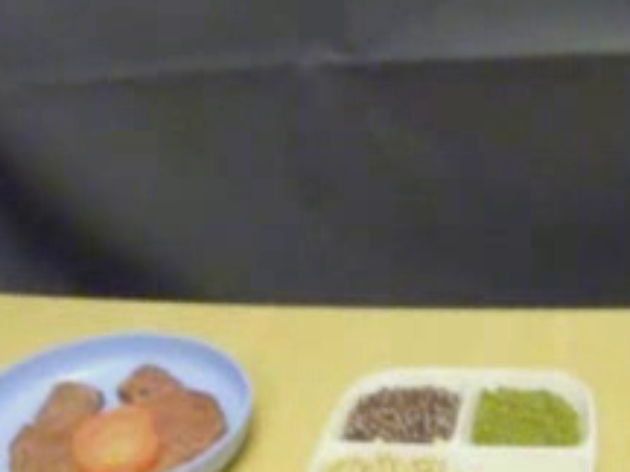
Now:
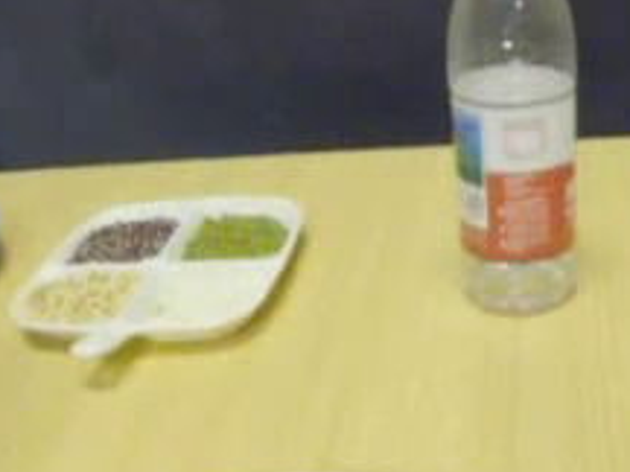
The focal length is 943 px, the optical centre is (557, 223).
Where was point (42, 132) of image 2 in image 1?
[246, 263]
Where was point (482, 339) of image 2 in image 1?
out of view
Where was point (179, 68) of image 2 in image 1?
[399, 202]
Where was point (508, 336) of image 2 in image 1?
out of view
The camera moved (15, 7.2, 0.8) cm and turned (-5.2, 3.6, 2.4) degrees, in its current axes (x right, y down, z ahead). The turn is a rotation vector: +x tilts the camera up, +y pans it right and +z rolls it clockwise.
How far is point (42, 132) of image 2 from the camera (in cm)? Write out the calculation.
Match in image 1: (246, 263)
Lens distortion: too large to triangulate
Depth ~ 78.6 cm
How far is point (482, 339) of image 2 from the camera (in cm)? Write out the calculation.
Match in image 1: out of view, so can't triangulate
Depth ~ 47.8 cm
